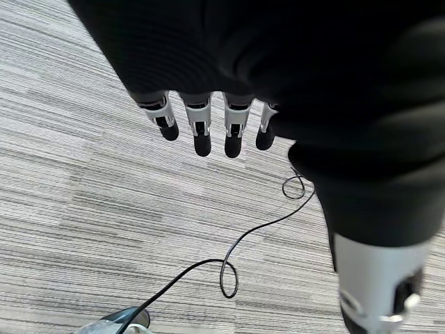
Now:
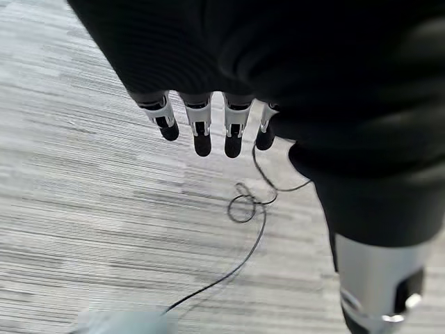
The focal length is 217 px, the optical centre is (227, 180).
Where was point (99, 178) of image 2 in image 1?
[171, 145]
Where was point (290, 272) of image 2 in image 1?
hidden
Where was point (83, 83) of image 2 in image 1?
hidden
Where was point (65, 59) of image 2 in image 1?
hidden
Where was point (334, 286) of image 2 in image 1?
hidden
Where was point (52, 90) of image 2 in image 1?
hidden
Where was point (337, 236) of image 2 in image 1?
on the gripper
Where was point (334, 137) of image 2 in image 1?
on the gripper
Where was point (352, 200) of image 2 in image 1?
on the gripper
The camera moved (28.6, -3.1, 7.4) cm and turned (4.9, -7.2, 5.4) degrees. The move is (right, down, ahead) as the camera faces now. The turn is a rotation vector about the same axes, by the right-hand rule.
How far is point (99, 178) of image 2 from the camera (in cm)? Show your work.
In image 1: (171, 145)
Lens distortion: small
Corrected for the turn = (171, 145) rotated by (-4.9, 7.2, -5.4) degrees = (198, 168)
Shift in x = 198 - 99 = 99 px
Pixels from centre = 198 - 227 = -29 px
Depth = (focal length * move right - pixels from centre * move ahead) / shift = (217 * 28.6 - (-29) * 7.4) / 99 = (6206.2 - (-214.6)) / 99 = 6420.8 / 99 = 64.9 cm
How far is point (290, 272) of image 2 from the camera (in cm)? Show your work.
In image 1: hidden, so can't triangulate
Depth ~ 65.6 cm
